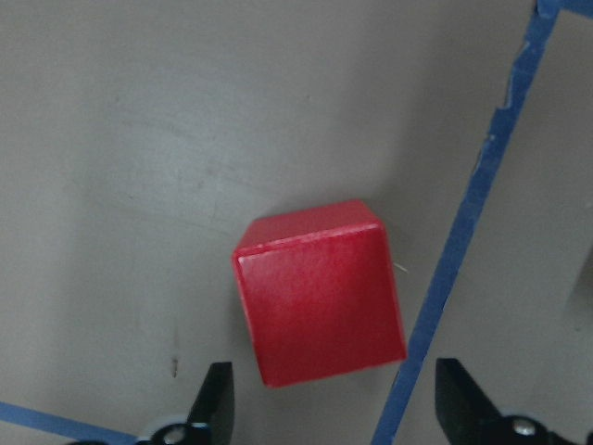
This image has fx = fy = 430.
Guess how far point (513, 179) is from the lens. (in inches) 7 inches
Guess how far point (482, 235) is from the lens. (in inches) 7 inches
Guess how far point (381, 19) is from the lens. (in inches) 6 inches
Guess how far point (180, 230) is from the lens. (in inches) 7 inches
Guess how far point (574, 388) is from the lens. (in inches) 8 inches
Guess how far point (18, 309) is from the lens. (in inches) 7 inches
